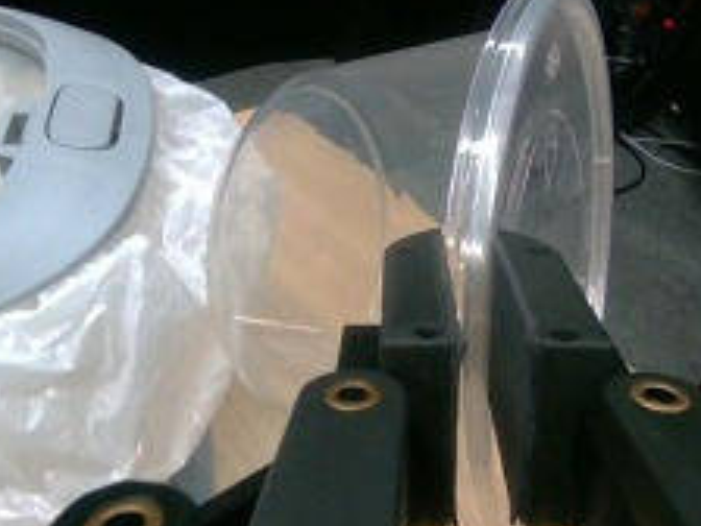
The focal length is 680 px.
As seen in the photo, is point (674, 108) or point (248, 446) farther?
point (674, 108)

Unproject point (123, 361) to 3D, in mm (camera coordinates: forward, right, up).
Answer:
(185, -60, -26)

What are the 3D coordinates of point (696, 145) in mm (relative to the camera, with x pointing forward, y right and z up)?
(1960, 1034, 350)

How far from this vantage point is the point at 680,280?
4.930 feet

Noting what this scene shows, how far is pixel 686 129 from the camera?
6.685ft

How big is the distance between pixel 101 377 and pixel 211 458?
22.3 cm

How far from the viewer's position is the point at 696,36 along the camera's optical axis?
70.57 inches

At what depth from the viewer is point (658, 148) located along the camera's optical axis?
1942mm

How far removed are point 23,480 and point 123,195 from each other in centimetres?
8.4

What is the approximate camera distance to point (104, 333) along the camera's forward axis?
18.3 centimetres

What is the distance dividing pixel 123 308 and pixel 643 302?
1.436 m

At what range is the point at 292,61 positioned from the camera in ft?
5.736

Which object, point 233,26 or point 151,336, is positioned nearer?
point 151,336

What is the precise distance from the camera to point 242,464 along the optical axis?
1.364ft

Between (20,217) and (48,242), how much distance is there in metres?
0.012

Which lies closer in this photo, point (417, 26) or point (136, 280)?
point (136, 280)

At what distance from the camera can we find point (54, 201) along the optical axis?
201 mm
